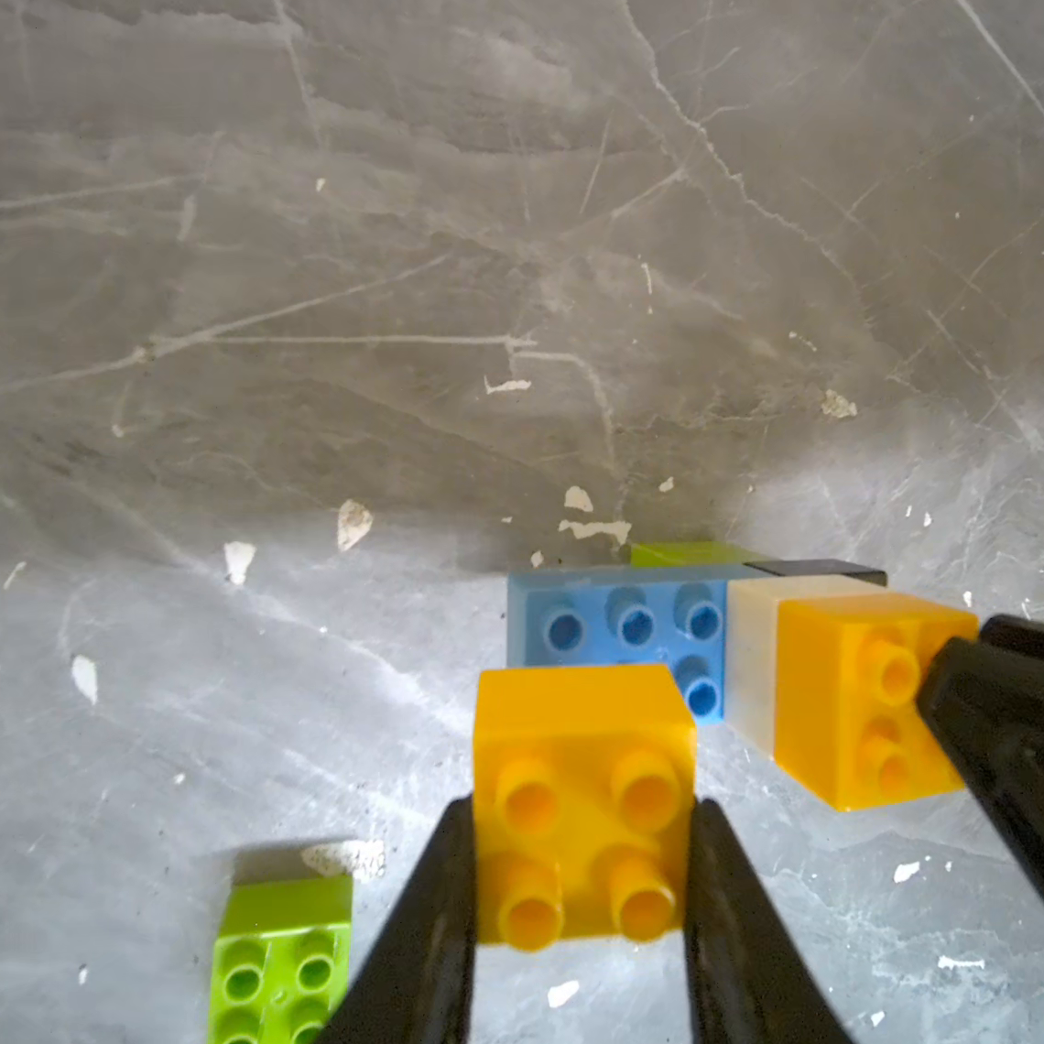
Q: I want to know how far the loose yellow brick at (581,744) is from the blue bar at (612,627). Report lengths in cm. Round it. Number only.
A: 5
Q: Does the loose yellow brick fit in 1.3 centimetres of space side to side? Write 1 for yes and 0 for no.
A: 0
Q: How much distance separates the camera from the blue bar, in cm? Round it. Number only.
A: 13
